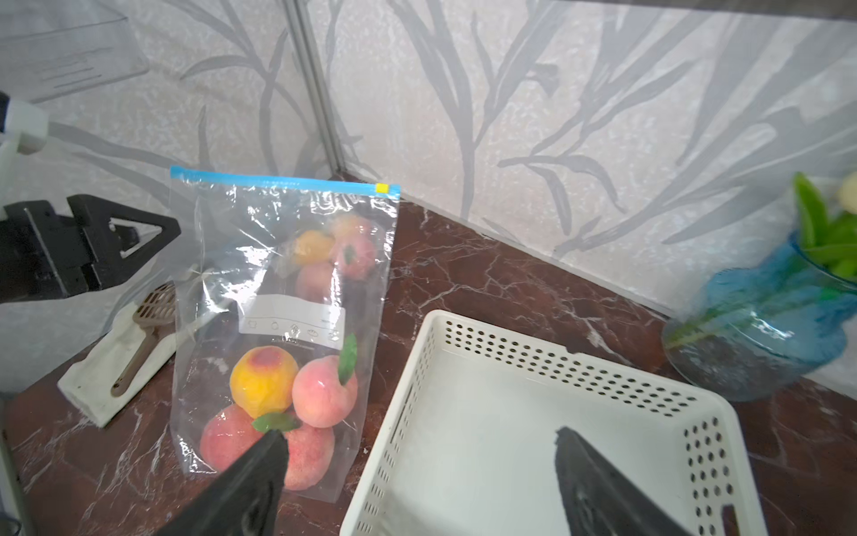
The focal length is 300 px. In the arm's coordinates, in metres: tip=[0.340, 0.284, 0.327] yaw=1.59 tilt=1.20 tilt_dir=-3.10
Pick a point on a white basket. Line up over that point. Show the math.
White basket: at (459, 473)
Going straight down, the gripper lands at: (441, 530)
Gap right in the image ≈ 0.025 m
Gap up in the image ≈ 0.050 m
Image right, in the arm's axes = (cos(yaw), sin(yaw)) = (cos(1.59), sin(1.59)) = (-0.019, 1.000)
Image up, in the arm's axes = (-sin(yaw), cos(yaw)) = (-1.000, -0.019)
Move = gap right · image right + gap up · image up = 0.025 · (-0.019, 1.000) + 0.050 · (-1.000, -0.019) = (-0.050, 0.024) m
Target = tip + move = (0.340, 0.284) + (-0.050, 0.024) = (0.290, 0.308) m
Distance to move = √((-0.050)² + 0.024²) = 0.055 m
Already lined up (within 0.02 m)? 0.055 ≥ 0.02, so no
